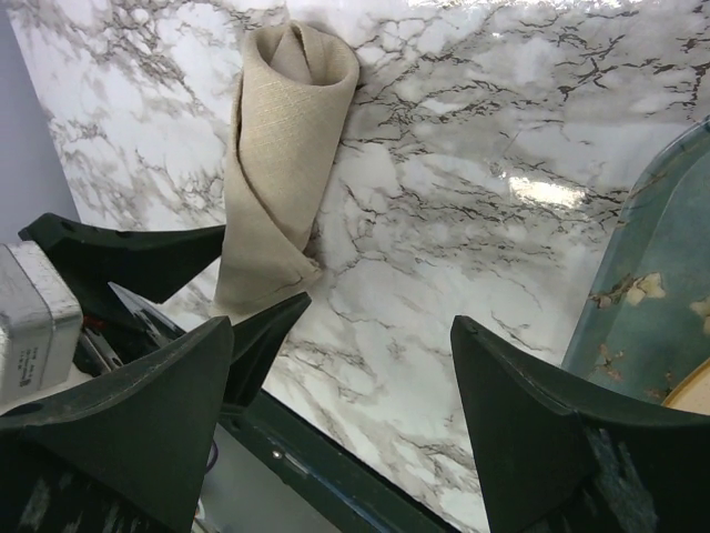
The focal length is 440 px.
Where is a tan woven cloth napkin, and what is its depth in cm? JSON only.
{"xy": [300, 72], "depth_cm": 21.1}
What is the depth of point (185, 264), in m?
0.28
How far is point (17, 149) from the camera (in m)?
0.58
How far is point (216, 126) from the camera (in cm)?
32.2
